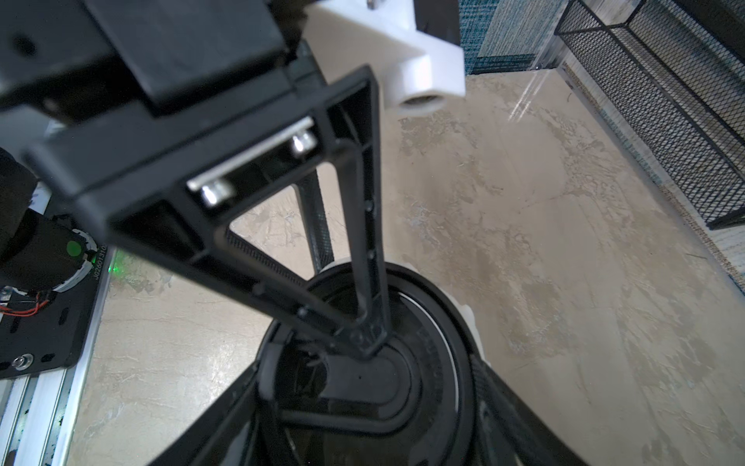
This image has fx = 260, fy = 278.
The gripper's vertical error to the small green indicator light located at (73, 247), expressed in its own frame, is 44 millimetres down.
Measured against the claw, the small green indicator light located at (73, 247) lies left.
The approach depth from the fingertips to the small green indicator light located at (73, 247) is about 162 millimetres.
